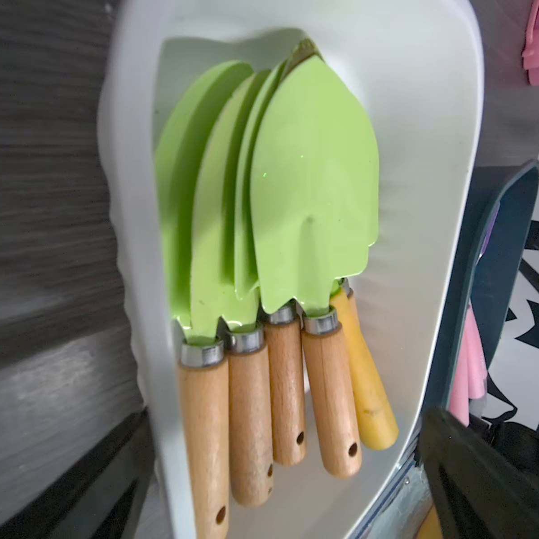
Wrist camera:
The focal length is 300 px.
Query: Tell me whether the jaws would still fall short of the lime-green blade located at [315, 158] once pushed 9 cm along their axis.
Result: no
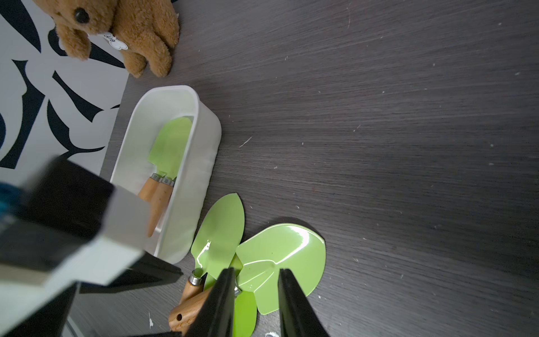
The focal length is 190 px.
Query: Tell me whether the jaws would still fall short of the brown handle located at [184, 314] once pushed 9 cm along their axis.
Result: no
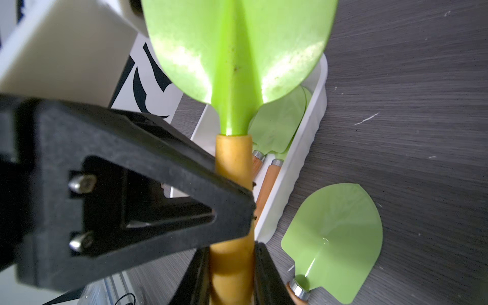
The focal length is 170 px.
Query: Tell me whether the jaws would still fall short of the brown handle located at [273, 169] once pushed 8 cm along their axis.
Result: yes
